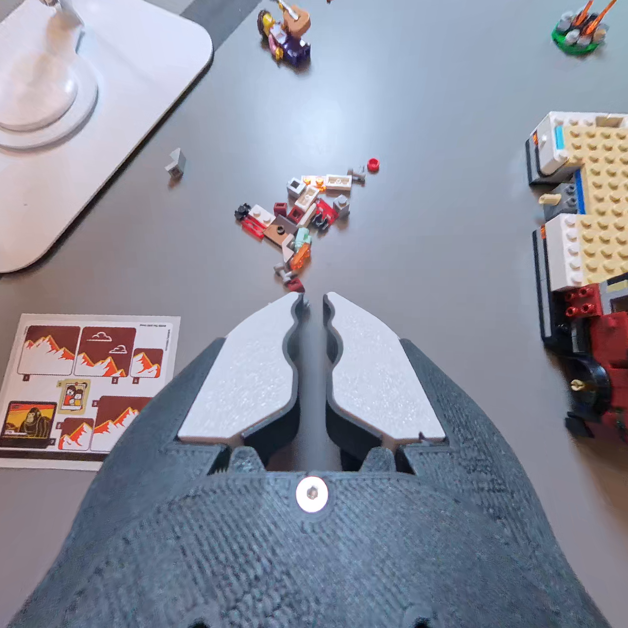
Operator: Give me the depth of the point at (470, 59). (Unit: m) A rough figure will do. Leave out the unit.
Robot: 0.19
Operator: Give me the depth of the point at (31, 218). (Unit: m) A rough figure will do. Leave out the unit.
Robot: 0.17
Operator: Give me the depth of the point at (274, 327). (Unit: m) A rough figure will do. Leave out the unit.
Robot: 0.10
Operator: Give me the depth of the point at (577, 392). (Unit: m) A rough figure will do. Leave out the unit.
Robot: 0.14
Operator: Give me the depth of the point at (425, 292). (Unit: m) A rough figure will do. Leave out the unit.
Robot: 0.15
